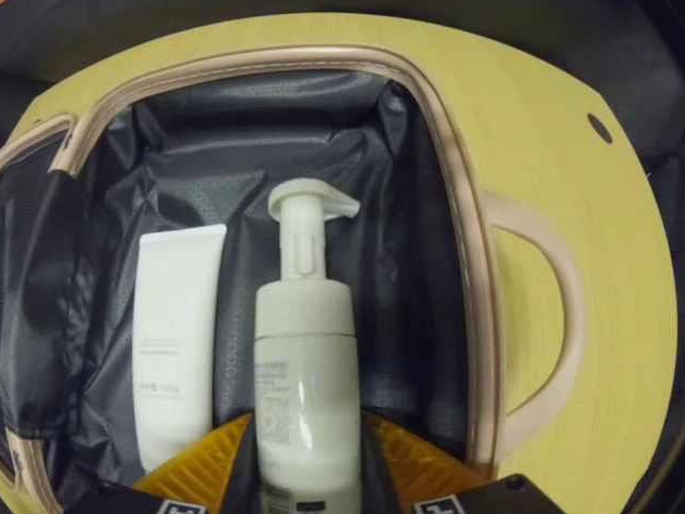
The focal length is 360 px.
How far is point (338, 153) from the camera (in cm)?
21.8
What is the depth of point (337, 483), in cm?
9.7
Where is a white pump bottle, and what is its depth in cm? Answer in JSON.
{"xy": [303, 326], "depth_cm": 11.4}
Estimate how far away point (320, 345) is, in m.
0.112
